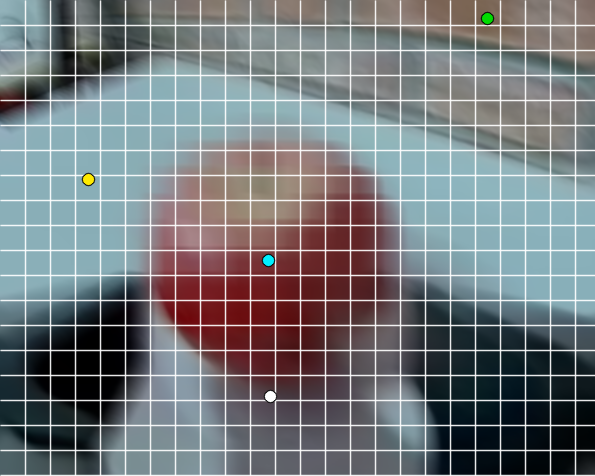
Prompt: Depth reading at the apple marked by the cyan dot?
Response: 7.2 cm

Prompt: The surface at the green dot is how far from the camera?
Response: 14.2 cm

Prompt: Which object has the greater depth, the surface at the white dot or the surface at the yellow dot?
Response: the surface at the yellow dot

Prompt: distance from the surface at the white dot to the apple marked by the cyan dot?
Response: 7.8 cm

